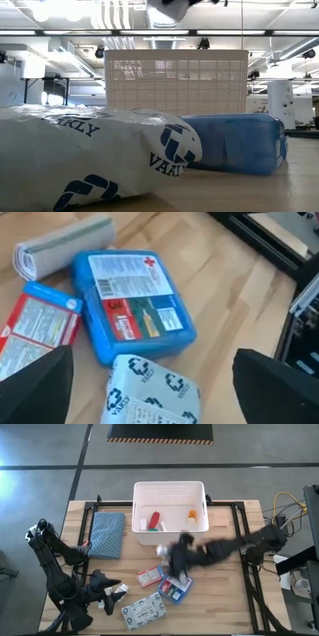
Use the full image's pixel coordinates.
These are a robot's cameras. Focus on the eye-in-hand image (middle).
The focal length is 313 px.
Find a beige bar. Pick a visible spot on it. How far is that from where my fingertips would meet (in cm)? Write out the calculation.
Where the fingertips would meet: at (154, 359), depth ≈ 11.0 cm
Beige bar: at (62, 246), depth ≈ 41.0 cm
Forward = object depth − fingertip depth = 41.0 − 11.0 = 30.0 cm
Right of the fingertips ≈ -9.3 cm
Down from the fingertips ≈ -9.6 cm
Total distance = √(forward² + right² + down²) = √(30.0² + (-9.3)² + (-9.6)²) = 32.8 cm
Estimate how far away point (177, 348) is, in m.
0.42
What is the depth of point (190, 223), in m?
0.66
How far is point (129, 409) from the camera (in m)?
0.32
